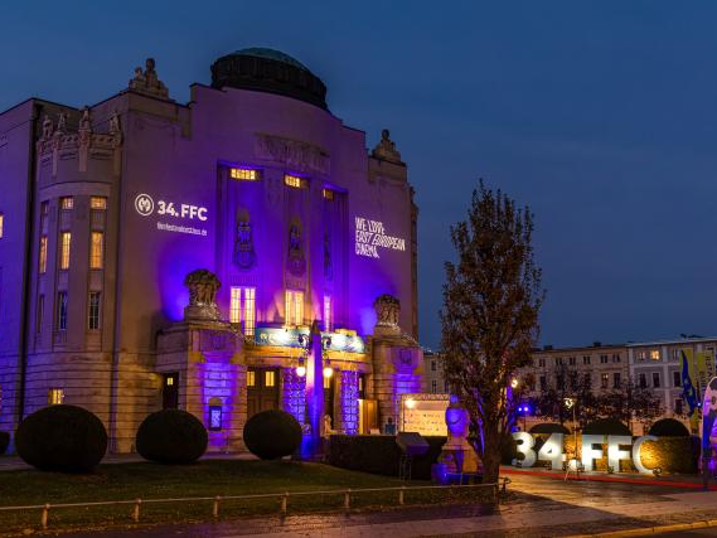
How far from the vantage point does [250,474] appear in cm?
3321

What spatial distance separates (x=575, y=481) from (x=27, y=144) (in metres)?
41.2

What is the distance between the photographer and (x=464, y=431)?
111ft

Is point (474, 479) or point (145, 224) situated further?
point (145, 224)

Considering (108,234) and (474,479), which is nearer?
(474,479)

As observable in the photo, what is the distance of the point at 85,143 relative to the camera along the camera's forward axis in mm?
52711

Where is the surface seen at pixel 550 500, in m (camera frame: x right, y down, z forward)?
(6.34, 7.68, 28.05)

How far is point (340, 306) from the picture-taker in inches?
2443

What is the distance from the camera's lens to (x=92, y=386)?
165ft

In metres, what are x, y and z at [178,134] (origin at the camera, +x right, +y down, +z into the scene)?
(-11.98, -8.96, 56.04)

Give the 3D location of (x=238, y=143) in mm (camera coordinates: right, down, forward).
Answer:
(-8226, -8658, 57985)

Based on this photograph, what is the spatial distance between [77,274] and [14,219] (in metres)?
7.91

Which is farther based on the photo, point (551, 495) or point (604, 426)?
point (604, 426)

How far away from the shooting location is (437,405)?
119 feet

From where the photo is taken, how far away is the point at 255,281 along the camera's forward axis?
57.0 metres

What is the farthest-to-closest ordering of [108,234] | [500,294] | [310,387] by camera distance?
[108,234] → [310,387] → [500,294]

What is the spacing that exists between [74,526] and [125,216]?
35414 millimetres

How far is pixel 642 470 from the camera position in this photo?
41.5 m

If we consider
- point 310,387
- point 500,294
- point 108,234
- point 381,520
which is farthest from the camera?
point 108,234

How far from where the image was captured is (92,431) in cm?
2873

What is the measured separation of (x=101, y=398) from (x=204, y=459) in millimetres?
14868

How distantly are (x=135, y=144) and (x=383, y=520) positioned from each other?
38.0m

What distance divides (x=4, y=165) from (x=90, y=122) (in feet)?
30.0
